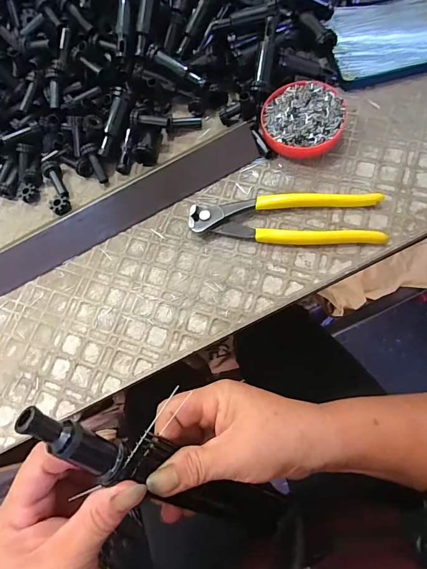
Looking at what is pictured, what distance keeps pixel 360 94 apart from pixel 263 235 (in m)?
0.188

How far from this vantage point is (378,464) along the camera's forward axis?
0.237 meters

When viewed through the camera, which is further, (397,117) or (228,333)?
(397,117)

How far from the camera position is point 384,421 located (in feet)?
0.783

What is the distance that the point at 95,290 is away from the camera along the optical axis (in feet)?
1.097

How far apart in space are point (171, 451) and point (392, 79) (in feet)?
1.304

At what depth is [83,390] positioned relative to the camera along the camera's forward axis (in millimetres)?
306

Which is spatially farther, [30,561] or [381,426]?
[381,426]

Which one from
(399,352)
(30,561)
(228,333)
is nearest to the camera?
(30,561)

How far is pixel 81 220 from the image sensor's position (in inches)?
13.38

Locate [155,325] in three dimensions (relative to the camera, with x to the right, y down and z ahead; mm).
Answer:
(-50, 35, 313)

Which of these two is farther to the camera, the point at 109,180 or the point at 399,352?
the point at 399,352

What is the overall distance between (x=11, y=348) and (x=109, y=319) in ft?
0.308

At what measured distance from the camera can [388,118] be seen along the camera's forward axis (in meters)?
0.346

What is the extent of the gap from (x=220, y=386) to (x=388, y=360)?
948mm

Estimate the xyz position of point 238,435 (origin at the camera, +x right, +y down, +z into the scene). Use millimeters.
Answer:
(15, 94, 229)

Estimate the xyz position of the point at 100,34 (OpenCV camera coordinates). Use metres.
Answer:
(-0.116, -0.257, 0.363)

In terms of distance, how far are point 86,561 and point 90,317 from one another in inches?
7.04

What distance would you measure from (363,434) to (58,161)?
37.7cm

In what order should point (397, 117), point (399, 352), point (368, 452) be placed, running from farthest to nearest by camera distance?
1. point (399, 352)
2. point (397, 117)
3. point (368, 452)

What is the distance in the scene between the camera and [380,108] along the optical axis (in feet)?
1.153

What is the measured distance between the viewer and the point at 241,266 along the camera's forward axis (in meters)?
0.319

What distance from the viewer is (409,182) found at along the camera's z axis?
12.59 inches
